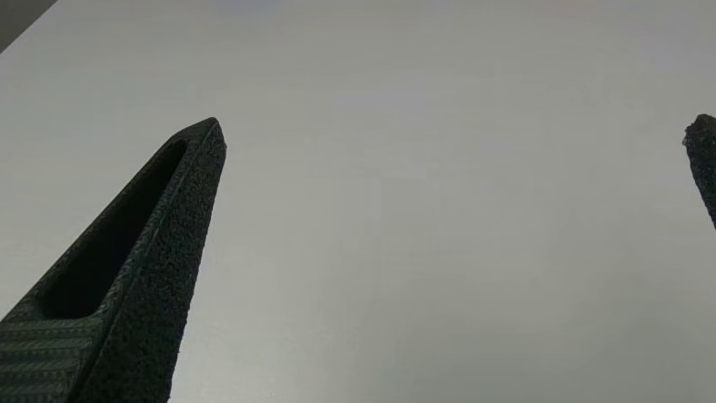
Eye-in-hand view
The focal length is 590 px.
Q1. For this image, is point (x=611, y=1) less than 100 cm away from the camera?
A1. yep

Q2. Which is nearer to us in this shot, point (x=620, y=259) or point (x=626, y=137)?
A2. point (x=620, y=259)

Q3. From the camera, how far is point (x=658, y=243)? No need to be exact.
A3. 27 cm

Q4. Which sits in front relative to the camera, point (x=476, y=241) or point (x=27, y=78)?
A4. point (x=476, y=241)

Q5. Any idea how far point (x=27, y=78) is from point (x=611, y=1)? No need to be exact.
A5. 42 cm

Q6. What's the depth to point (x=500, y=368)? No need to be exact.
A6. 23 cm

